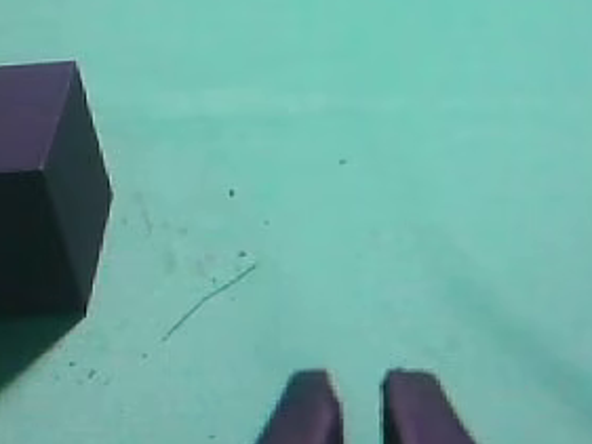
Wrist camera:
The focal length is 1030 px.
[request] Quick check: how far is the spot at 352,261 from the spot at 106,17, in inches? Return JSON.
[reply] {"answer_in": 7.4}
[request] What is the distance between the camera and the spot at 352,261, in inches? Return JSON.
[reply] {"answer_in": 12.8}
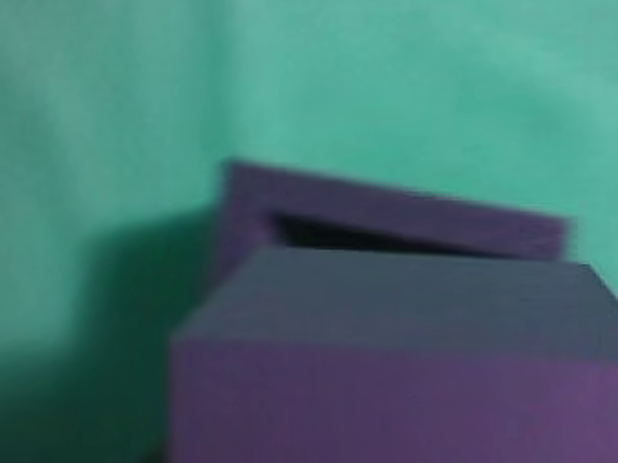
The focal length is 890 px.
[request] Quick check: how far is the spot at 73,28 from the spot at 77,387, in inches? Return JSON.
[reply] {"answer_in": 4.9}
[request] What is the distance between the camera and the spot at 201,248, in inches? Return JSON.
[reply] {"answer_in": 12.0}
